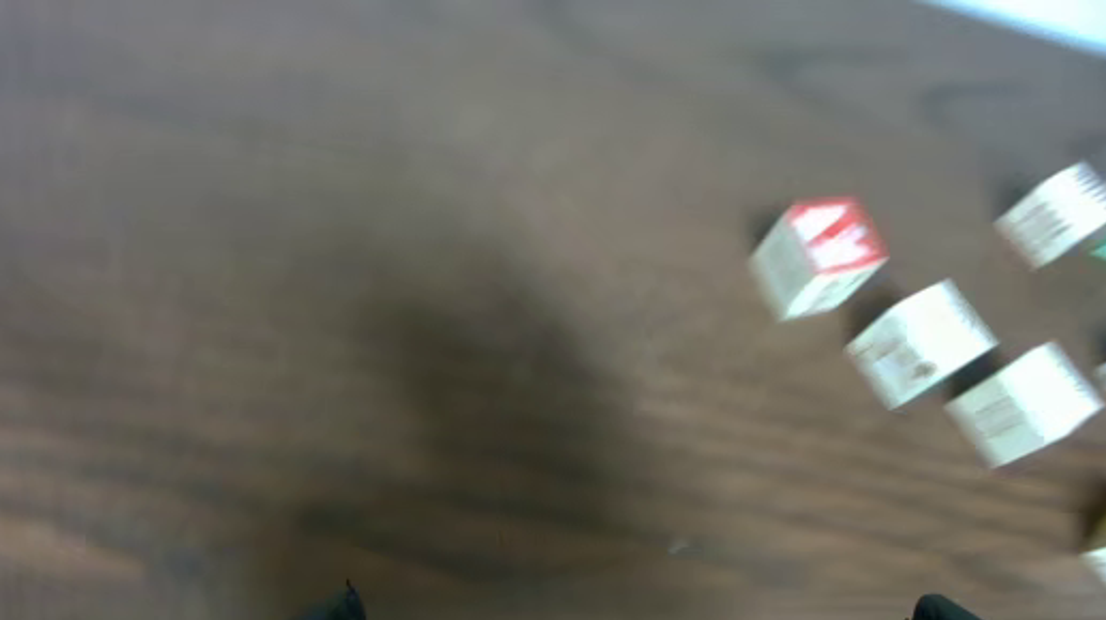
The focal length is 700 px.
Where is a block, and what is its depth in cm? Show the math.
Position in the image: (820, 253)
Edge pixels: (762, 290), (869, 219)
Span in pixels = sqrt((869 - 762)^2 + (290 - 219)^2) = 128 px
Real span: about 4.7 cm
Depth = focal length * real span / span in pixels = 700 * 4.7 / 128 = 25.7 cm
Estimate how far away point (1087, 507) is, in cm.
27.4
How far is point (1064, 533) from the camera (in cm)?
26.5
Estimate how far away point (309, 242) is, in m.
0.220
